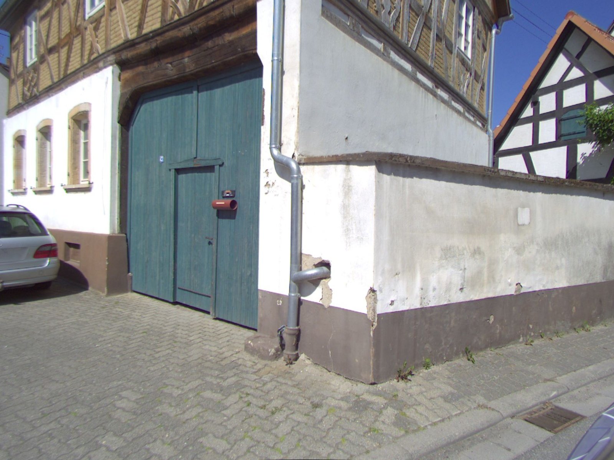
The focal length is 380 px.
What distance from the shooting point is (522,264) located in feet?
14.5

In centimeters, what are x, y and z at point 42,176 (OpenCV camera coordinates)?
(-634, -125, 914)

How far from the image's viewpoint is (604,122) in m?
7.91

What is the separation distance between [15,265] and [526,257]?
7150 mm

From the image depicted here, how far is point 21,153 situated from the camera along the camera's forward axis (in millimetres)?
10222

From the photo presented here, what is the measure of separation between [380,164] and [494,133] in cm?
891

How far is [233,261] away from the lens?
16.4 feet

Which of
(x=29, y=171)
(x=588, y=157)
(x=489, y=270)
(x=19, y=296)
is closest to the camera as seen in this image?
(x=489, y=270)

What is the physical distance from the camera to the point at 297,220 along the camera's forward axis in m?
3.73

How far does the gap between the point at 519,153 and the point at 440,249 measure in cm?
835

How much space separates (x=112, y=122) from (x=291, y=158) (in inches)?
172

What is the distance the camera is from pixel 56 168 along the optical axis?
8264 millimetres

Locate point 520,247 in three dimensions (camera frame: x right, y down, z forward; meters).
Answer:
(2.46, 0.20, 4.37)

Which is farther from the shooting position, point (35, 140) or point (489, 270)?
point (35, 140)

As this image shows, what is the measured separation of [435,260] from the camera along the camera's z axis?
364 centimetres

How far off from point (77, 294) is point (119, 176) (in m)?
2.04

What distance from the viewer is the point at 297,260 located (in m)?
3.74

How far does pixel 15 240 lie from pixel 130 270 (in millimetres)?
1710

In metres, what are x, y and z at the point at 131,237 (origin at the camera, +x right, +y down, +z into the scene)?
(-3.10, 0.13, 6.74)

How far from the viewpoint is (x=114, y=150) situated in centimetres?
661

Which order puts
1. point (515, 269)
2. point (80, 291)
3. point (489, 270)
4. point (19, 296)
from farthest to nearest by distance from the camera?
point (80, 291)
point (19, 296)
point (515, 269)
point (489, 270)

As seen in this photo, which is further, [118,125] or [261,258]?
[118,125]

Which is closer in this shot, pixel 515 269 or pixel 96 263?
pixel 515 269
